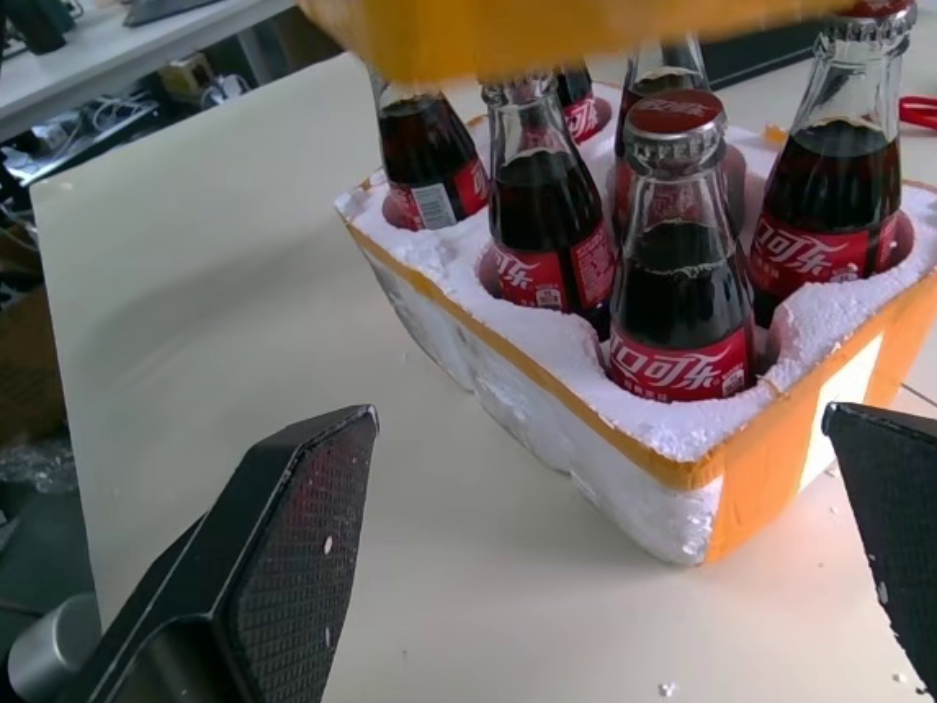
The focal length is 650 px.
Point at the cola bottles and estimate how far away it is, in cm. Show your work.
Position in the image: (677, 278)
Edges: (674, 401), (700, 85)
Size in the image = sqrt((700 - 674)^2 + (401 - 85)^2) = 317 px
Physical size: about 9.7 cm
Distance = focal length * physical size / size in the image = 650 * 9.7 / 317 = 19.9 cm
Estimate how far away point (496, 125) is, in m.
0.236
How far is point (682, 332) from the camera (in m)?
0.201
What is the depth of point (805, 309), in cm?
22.7
